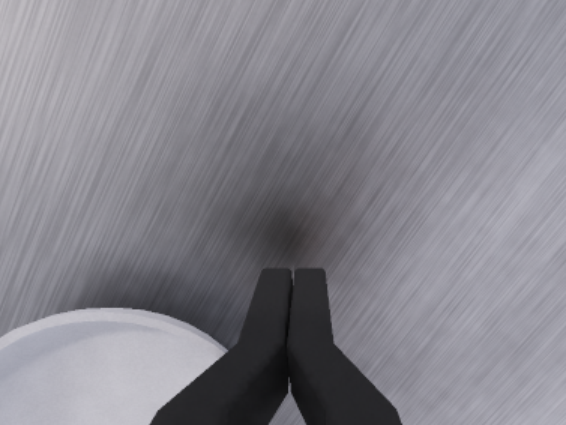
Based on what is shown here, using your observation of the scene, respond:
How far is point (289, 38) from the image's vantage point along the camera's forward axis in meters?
0.116

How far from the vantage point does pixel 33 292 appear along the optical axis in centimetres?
14.3

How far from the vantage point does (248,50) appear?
117 mm

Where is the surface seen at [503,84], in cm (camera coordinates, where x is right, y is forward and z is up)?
(6.9, 11.9, 4.0)

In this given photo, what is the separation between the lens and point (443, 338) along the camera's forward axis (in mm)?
151

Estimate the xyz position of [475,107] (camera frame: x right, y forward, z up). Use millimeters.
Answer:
(61, 121, 33)

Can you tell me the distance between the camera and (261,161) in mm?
127

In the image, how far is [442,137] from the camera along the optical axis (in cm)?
12.4

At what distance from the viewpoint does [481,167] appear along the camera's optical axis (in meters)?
0.127

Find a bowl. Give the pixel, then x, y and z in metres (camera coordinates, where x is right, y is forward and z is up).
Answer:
[75, 400], at (-0.076, 0.154, -0.070)

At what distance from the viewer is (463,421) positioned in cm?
16.6
